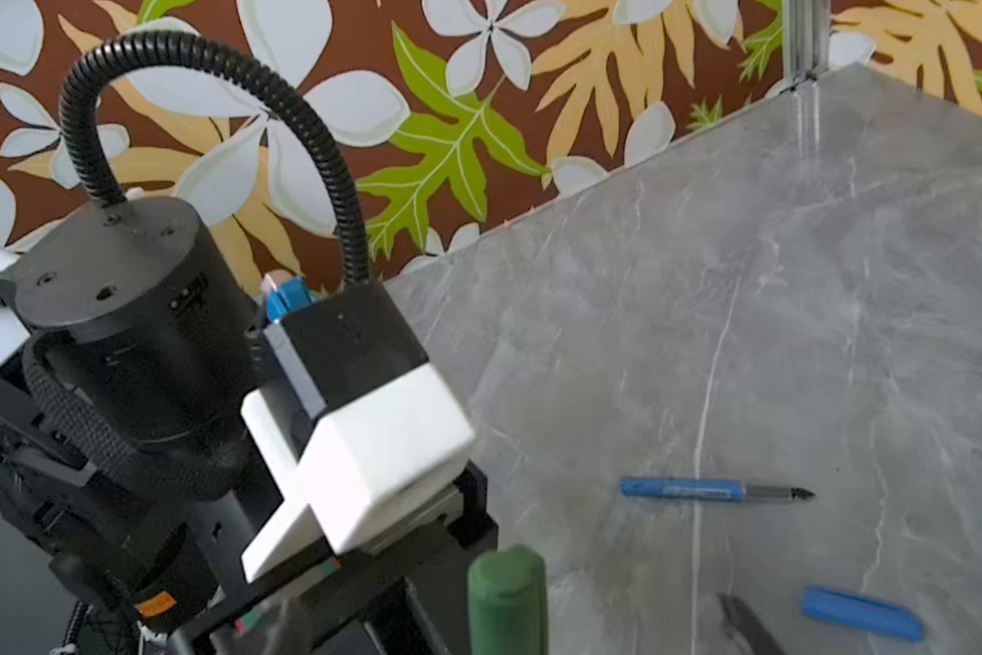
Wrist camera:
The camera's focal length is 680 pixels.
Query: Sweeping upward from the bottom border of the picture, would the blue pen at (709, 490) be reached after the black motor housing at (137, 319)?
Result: No.
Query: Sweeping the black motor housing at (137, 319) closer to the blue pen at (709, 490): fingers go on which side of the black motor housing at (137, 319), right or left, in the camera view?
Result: Left.
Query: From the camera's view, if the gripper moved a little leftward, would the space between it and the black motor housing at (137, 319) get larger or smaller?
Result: Smaller.
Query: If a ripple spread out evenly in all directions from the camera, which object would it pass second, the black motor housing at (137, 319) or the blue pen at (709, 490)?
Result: The blue pen.
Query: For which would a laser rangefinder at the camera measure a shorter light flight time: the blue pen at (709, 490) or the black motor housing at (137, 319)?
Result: The black motor housing.
